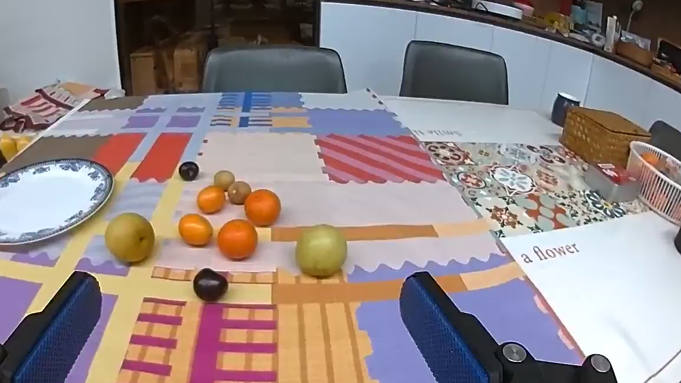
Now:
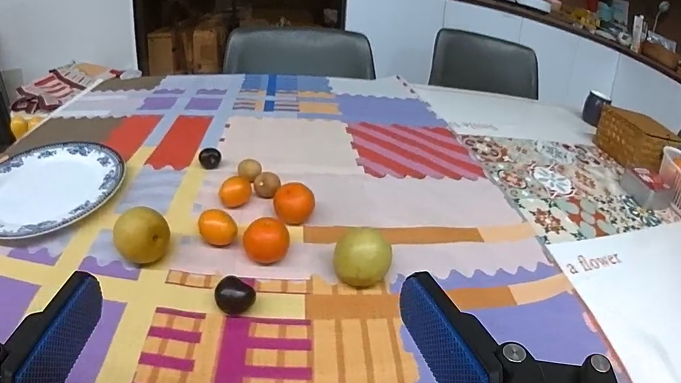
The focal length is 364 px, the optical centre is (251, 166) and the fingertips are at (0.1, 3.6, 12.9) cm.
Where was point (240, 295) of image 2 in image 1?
[214, 284]
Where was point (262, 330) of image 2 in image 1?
[234, 313]
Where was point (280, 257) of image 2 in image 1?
[249, 253]
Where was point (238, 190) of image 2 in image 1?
[213, 197]
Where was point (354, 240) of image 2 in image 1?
[311, 235]
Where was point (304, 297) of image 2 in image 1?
[270, 286]
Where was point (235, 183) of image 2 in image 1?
[210, 192]
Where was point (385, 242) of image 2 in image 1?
[341, 237]
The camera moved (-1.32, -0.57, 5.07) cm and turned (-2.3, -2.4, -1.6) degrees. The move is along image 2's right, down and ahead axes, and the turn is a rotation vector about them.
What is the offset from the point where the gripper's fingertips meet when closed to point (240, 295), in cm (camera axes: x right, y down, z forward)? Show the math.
Same point in image 1: (214, 284)
Lens distortion: small
Corrected for the turn = (214, 284) rotated by (2.3, 2.4, 1.6) degrees = (227, 267)
Shift in y = 267 - 295 = -28 px
Pixels from centre = 267 - 166 = 101 px
Depth = (focal length × move down - pixels from centre × move ahead) / shift = (364 × (-0.57) - 101 × 5.07) / (-28) = (-207.48 - 512.07) / (-28) = -719.55 / (-28) = 25.7 cm
Right of the camera ≈ -0.8 cm
Down from the camera ≈ 9.5 cm
From the fingertips = (right, down, depth) - fingertips = (-0.8, 9.5, 25.7) - (0.1, 3.6, 12.9) = (-0.9, 5.9, 12.8) cm
Between the fingers? no
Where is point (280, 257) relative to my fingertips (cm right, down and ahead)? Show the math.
Same point in image 1: (249, 253)
Lens distortion: small
Corrected for the turn = (249, 253) rotated by (2.3, 2.4, 1.6) degrees = (262, 238)
Shift in y = 238 - 257 = -19 px
Pixels from centre = 238 - 166 = 72 px
Depth = (focal length × move down - pixels from centre × move ahead) / shift = (364 × (-0.57) - 72 × 5.07) / (-19) = (-207.48 - 365.04) / (-19) = -572.52 / (-19) = 30.1 cm
Right of the camera ≈ 2.5 cm
Down from the camera ≈ 7.7 cm
From the fingertips = (right, down, depth) - fingertips = (2.5, 7.7, 30.1) - (0.1, 3.6, 12.9) = (2.4, 4.1, 17.2) cm
Between the fingers? no
